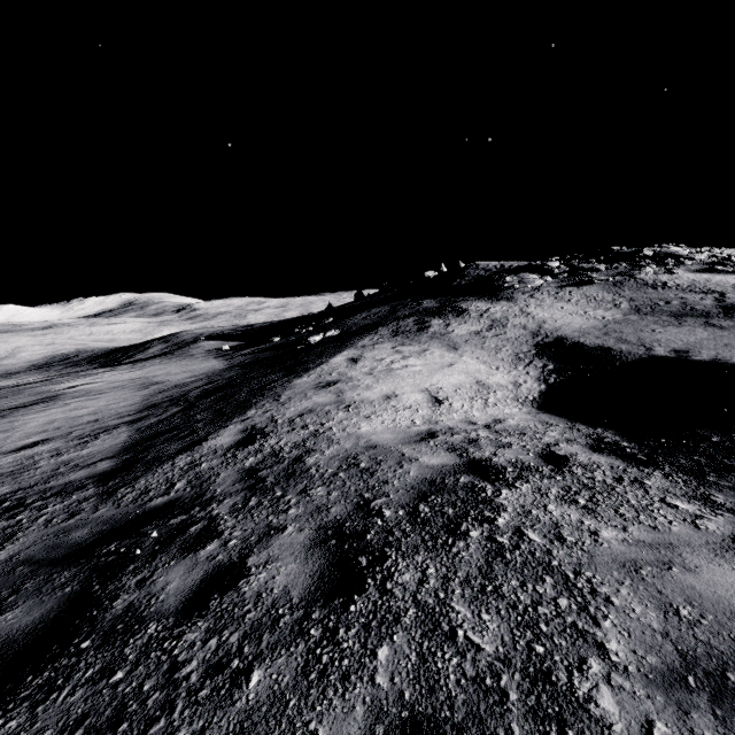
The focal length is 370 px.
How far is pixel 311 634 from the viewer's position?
7.57 feet

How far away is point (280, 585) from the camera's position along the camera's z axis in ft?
9.21

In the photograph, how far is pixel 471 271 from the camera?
34.2 meters

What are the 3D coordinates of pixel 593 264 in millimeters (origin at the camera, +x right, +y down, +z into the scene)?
(15697, -7150, 25562)

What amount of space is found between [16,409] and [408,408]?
45.2 ft

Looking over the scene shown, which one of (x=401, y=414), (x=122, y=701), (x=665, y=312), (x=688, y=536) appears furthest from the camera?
(x=665, y=312)

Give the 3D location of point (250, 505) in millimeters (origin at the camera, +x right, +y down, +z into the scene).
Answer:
(-1336, 1586, 4211)

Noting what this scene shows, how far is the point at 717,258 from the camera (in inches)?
954

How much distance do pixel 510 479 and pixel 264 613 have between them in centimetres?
277

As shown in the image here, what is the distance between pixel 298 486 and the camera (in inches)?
179

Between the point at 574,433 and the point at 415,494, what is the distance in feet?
12.4

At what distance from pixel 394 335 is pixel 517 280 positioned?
44.0 ft

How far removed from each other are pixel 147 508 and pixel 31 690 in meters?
2.49

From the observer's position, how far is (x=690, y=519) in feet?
10.1

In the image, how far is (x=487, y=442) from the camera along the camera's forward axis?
5602 mm

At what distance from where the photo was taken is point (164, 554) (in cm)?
349

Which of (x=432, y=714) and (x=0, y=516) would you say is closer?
(x=432, y=714)

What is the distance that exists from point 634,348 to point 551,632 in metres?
12.3

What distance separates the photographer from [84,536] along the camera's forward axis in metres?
4.10

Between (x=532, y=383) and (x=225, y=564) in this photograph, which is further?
(x=532, y=383)

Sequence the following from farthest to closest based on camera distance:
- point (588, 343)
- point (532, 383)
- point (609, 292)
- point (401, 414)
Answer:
point (609, 292), point (588, 343), point (532, 383), point (401, 414)

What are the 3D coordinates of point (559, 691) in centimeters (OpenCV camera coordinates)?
(92, 156, 176)

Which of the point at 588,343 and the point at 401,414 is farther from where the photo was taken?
the point at 588,343
